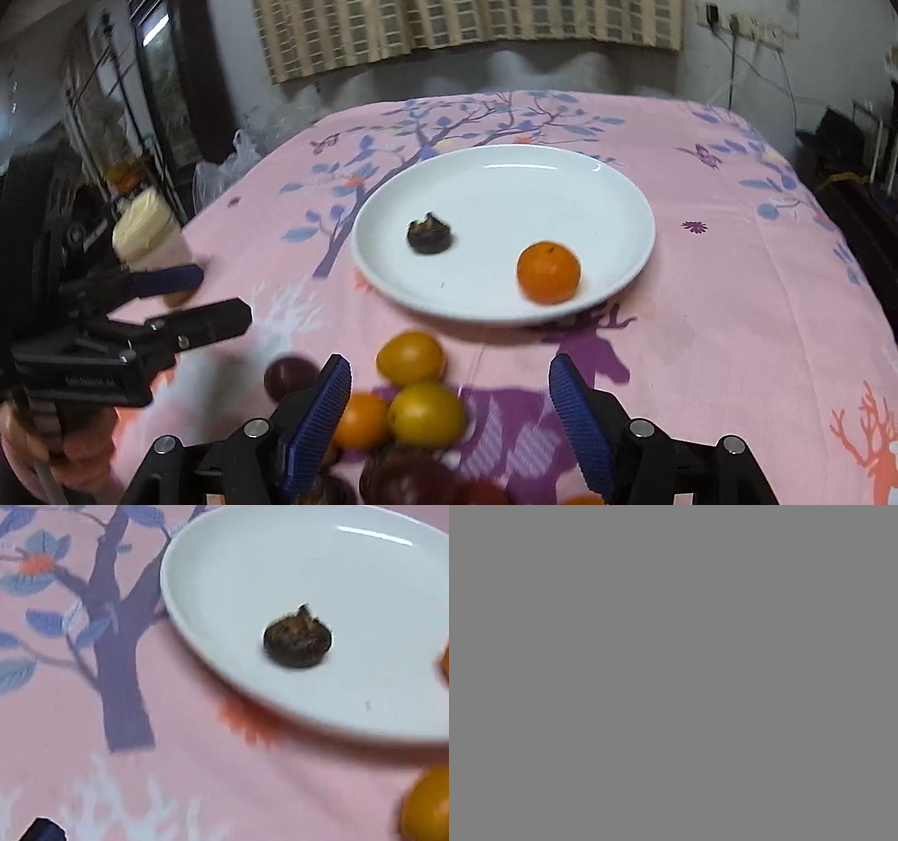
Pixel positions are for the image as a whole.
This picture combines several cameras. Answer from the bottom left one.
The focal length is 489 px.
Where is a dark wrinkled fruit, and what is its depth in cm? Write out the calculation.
Position in the image: (298, 639)
Endpoints: (273, 663), (320, 621)
Size in pixels = sqrt((320 - 273)^2 + (663 - 621)^2) = 63 px
True size ≈ 3.5 cm
Distance = focal length * true size / size in pixels = 489 * 3.5 / 63 = 27.2 cm
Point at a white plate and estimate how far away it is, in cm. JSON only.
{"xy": [345, 551], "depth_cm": 36.7}
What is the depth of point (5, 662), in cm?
25.3
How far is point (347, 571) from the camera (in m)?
0.35
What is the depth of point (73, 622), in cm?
28.3
